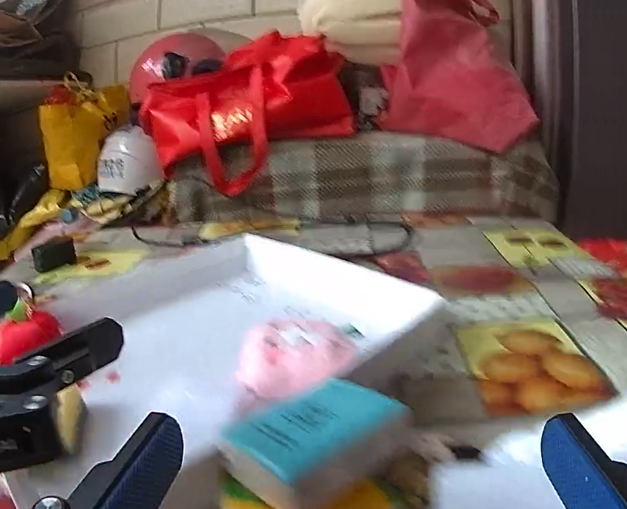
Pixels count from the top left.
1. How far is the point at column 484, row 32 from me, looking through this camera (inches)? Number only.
26.4
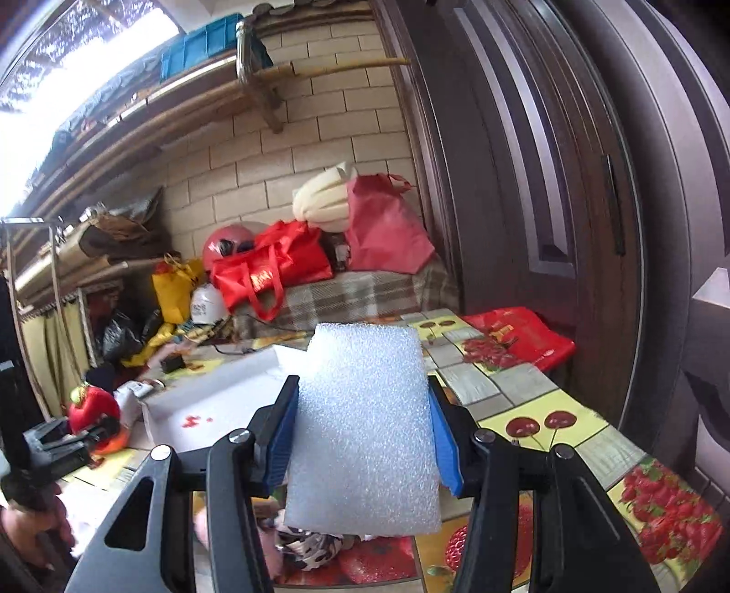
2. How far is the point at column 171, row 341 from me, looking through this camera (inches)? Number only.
35.5
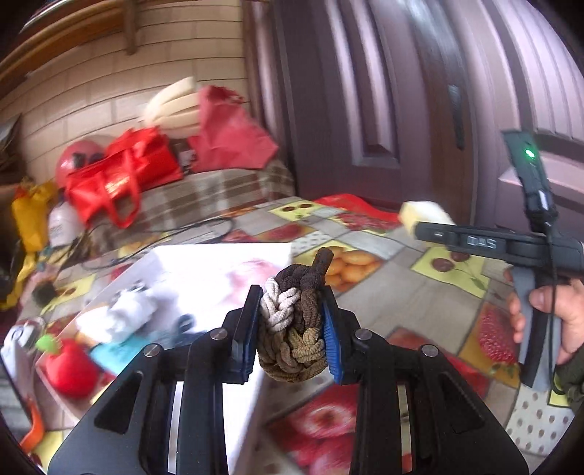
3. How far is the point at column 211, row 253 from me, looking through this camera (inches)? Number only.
12.9
